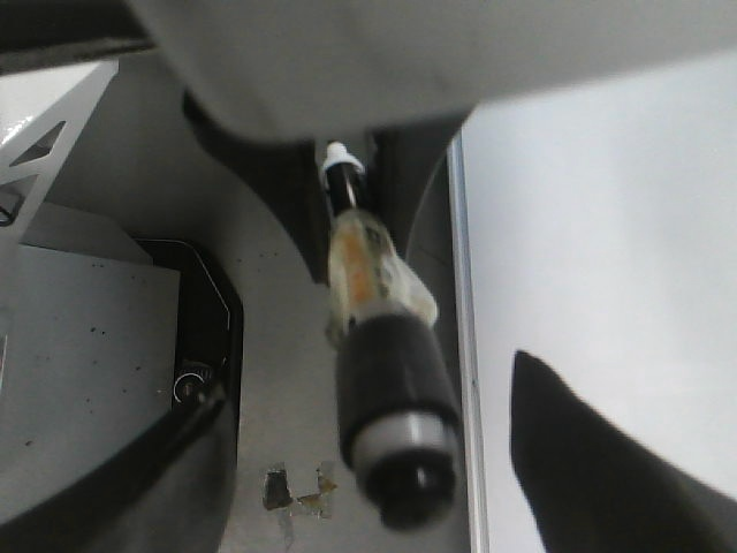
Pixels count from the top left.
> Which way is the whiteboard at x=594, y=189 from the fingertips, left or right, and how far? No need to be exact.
For the whiteboard: 0.16 meters right.
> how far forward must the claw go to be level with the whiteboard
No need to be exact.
0.29 meters.
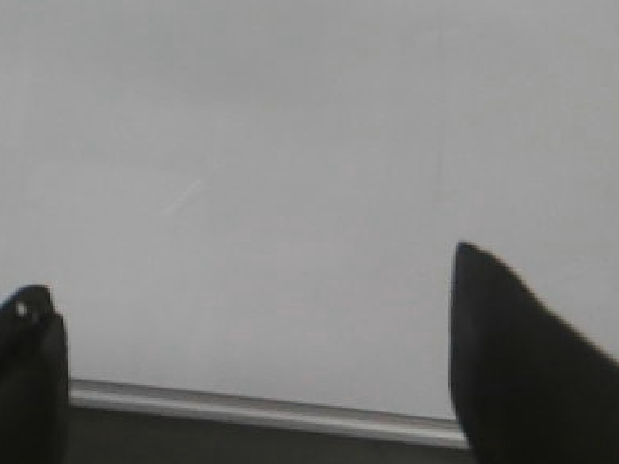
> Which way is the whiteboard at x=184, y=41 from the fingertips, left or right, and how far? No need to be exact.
For the whiteboard: 0.03 meters left.
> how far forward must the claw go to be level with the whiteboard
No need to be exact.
0.24 meters.
